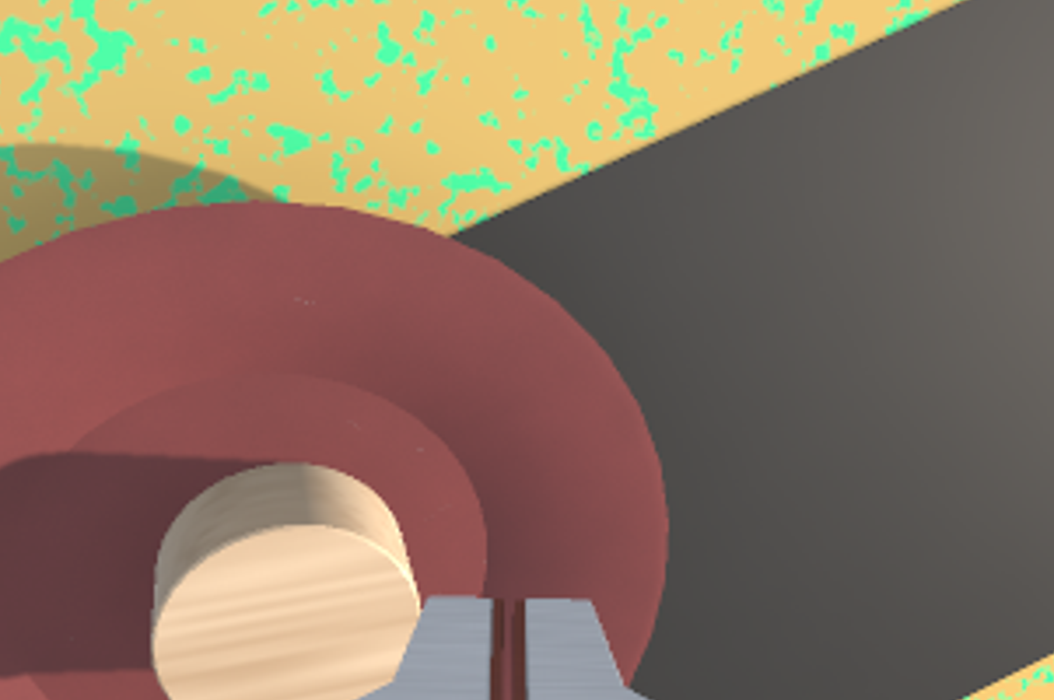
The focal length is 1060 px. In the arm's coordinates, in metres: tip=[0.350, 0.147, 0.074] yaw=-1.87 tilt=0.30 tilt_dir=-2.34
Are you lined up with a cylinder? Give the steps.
Cylinder: pixel (281, 596)
Where the gripper would land: (365, 282)
Error right in the image ≈ -0.022 m
Error up in the image ≈ -0.059 m
Image right, in the arm's axes = (cos(yaw), sin(yaw)) = (cos(-1.87), sin(-1.87)) = (-0.295, -0.956)
Image up, in the arm's axes = (-sin(yaw), cos(yaw)) = (0.956, -0.295)
Move = error right × image right + error up × image up = -0.022 × (-0.295, -0.956) + (-0.059) × (0.956, -0.295) = (-0.050, 0.038) m
Target = tip + move = (0.350, 0.147) + (-0.050, 0.038) = (0.300, 0.185) m
Distance to move = √((-0.050)² + 0.038²) = 0.063 m
Lined up (within 0.02 m)? 0.063 ≥ 0.02, so no
